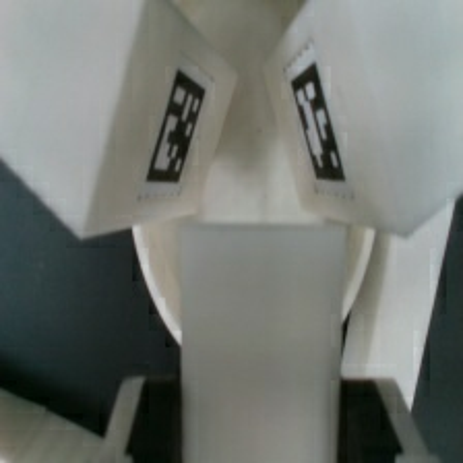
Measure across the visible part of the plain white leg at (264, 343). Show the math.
True size ≈ 3.6 cm
Edges: (182, 343), (340, 343)
Size in pixels = 340 − 182 = 158 px
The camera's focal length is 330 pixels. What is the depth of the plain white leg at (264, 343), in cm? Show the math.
Depth = focal length × true size / size in pixels = 330 × 3.6 / 158 = 7.5 cm
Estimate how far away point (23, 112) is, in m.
0.073
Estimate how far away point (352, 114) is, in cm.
7.8
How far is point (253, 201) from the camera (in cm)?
15.4
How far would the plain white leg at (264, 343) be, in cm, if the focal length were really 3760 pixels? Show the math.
Depth = focal length × true size / size in pixels = 3760 × 3.6 / 158 = 85.7 cm
